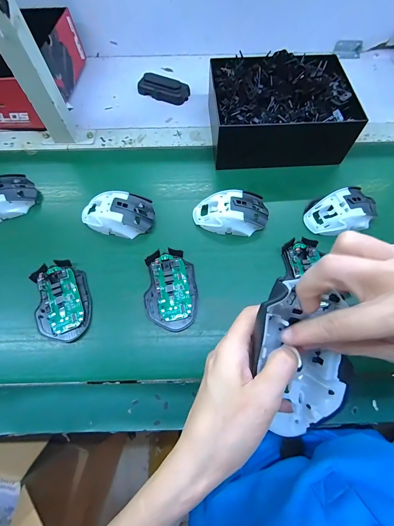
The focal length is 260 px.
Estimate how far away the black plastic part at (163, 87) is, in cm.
54.8
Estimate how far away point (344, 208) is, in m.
0.39
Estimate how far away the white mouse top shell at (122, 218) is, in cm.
41.1
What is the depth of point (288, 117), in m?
0.42
